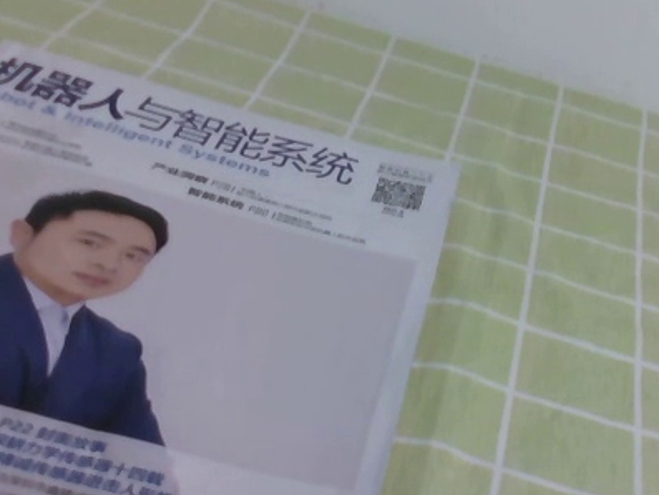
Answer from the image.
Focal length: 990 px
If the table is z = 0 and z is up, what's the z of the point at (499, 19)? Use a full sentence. Measured up from the table, the point at (499, 19) is at 25 mm.
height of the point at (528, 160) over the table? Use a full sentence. Relative to the table, the height of the point at (528, 160) is 0 mm.
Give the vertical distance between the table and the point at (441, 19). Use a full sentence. Measured up from the table, the point at (441, 19) is at 16 mm.
